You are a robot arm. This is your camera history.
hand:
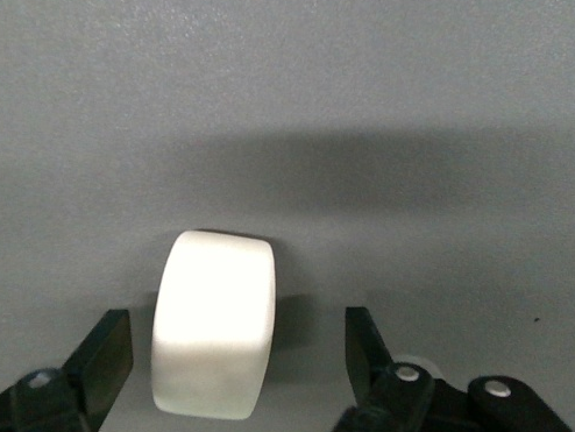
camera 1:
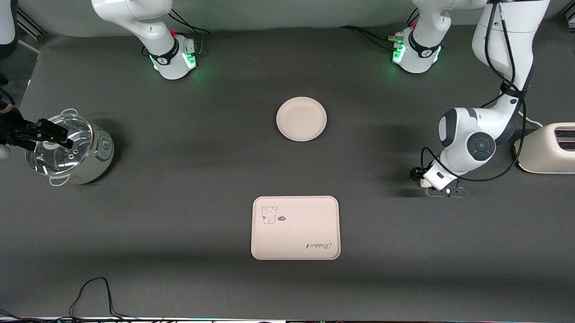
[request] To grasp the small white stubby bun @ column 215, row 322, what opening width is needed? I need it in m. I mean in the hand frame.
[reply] 0.037 metres
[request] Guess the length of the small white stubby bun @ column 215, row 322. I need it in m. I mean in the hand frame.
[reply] That's around 0.058 metres.
